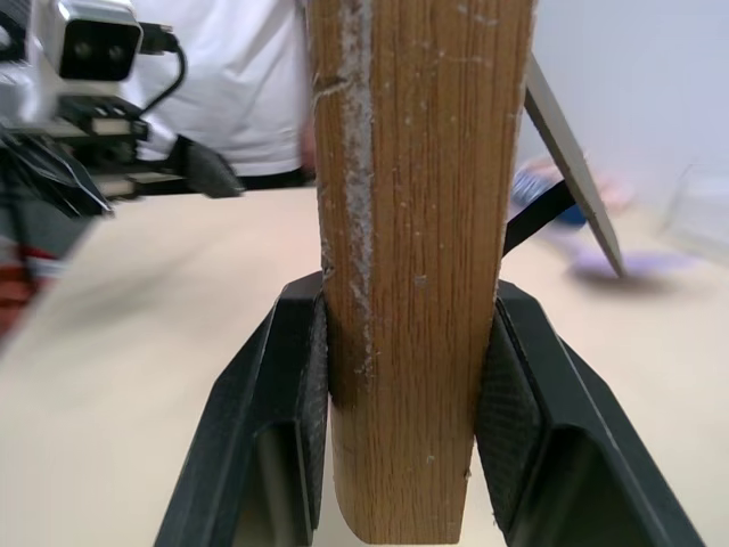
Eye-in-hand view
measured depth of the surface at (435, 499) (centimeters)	9.2
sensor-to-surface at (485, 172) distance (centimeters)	6.5
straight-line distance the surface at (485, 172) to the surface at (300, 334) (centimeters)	3.6
